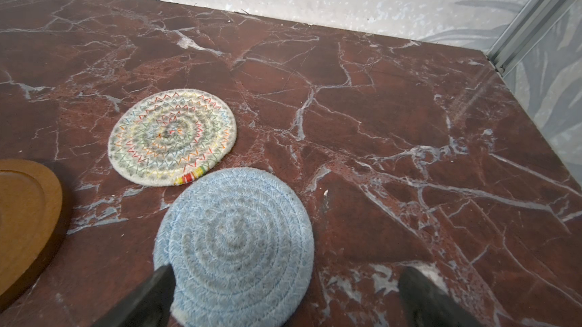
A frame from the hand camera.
fingertips to the brown wooden coaster at pixel (19, 214) (millimeters) = 187
